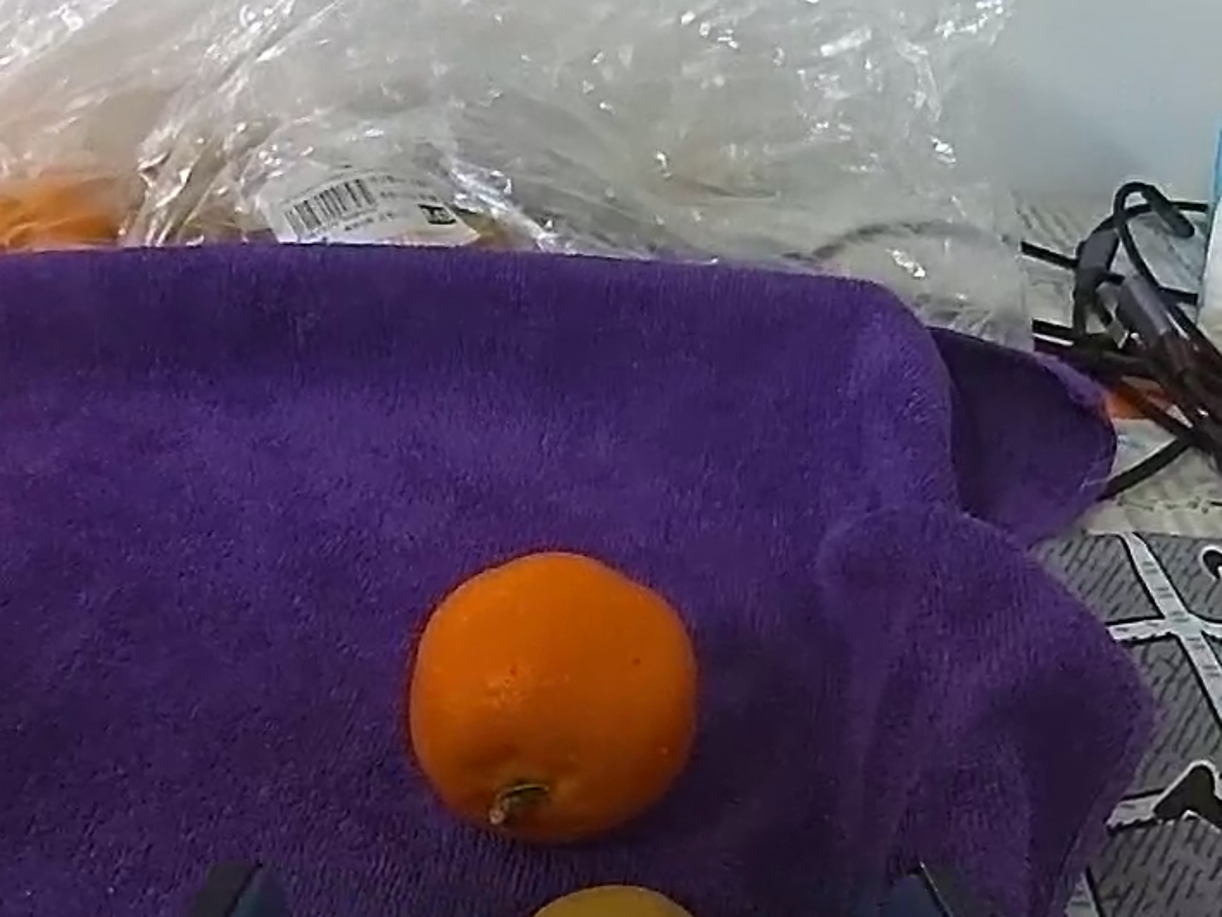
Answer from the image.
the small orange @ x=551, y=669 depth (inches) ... 5
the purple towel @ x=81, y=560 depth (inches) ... 8
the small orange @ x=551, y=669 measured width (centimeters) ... 4
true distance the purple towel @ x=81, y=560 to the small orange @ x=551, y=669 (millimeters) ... 123
